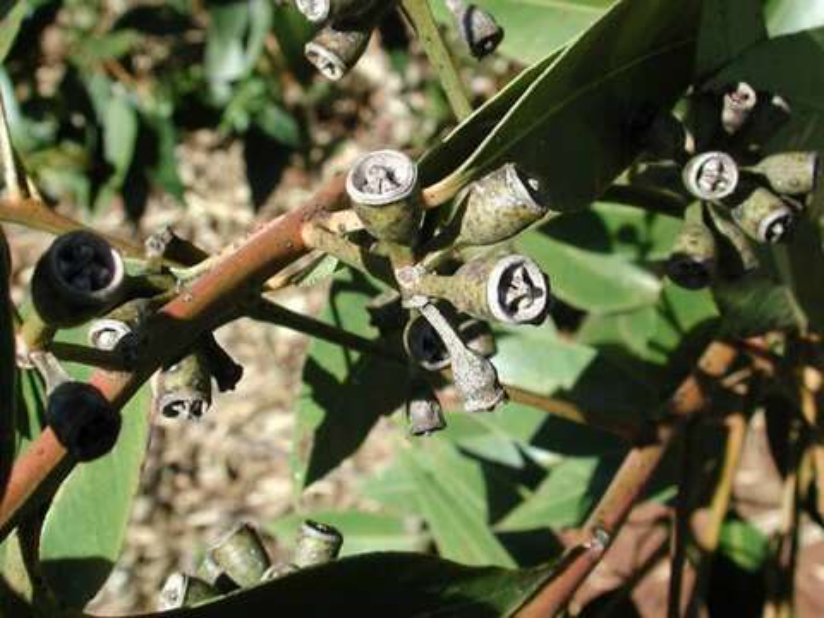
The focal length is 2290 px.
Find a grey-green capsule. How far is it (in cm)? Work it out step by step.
Pixel: (488, 289)
Opposite edges: (397, 278), (550, 296)
Size in pixels = √((550 − 397)² + (296 − 278)²) = 154 px
True size ≈ 1.6 cm
Depth = focal length × true size / size in pixels = 2290 × 1.6 / 154 = 23.8 cm
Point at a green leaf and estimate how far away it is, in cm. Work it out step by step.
Pixel: (95, 508)
Opposite edges: (64, 601), (143, 388)
Size in pixels = √((143 − 64)² + (601 − 388)²) = 227 px
True size ≈ 3.0 cm
Depth = focal length × true size / size in pixels = 2290 × 3.0 / 227 = 30.3 cm
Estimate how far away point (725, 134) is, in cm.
28.1
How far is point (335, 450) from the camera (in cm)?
35.8
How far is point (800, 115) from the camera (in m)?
0.298
